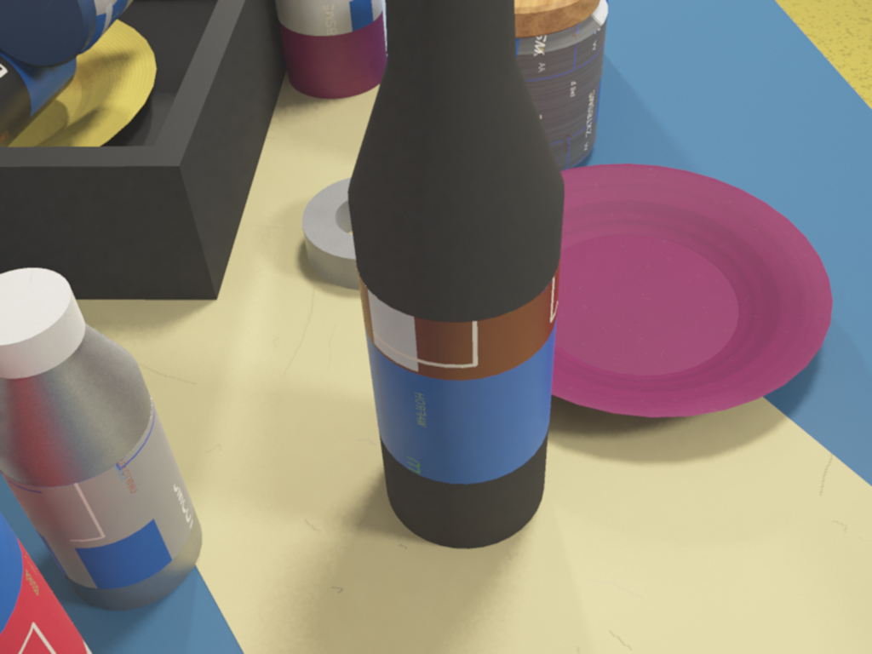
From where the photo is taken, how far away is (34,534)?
1.161ft

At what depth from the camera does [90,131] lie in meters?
0.513

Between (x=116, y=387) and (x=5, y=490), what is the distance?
125 millimetres

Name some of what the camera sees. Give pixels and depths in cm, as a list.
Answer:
- plate [679, 294]: 42.3 cm

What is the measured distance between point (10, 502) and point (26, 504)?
84 millimetres

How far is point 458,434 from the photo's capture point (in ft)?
0.968

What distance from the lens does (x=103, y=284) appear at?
435 mm

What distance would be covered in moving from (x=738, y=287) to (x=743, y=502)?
0.365ft

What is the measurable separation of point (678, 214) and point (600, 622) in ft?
0.688

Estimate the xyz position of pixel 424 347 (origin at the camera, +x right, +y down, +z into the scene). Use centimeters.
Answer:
(-0.3, 0.6, 26.9)

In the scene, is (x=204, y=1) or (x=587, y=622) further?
(x=204, y=1)

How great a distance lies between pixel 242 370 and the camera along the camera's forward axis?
0.407 m

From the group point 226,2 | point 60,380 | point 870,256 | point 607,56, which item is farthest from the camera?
point 607,56

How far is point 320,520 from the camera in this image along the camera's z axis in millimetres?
353

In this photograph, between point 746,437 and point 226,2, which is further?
point 226,2

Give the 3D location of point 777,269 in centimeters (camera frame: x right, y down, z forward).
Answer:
(15.0, -2.5, 41.8)

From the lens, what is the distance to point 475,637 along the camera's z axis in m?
0.318

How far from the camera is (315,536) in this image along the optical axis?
34.8cm
